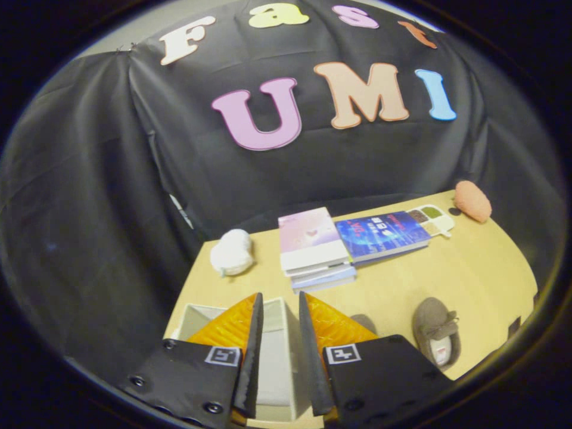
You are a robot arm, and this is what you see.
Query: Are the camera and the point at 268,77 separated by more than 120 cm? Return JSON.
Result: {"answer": false}
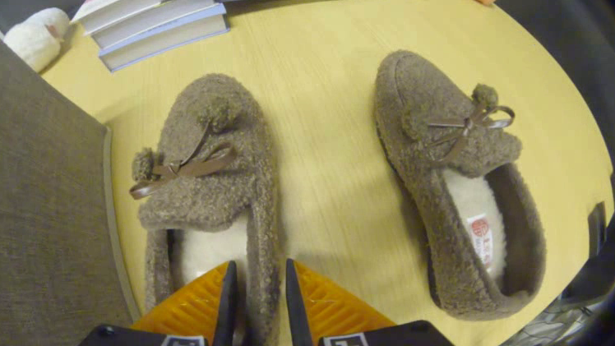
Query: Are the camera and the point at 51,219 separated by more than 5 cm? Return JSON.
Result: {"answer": true}
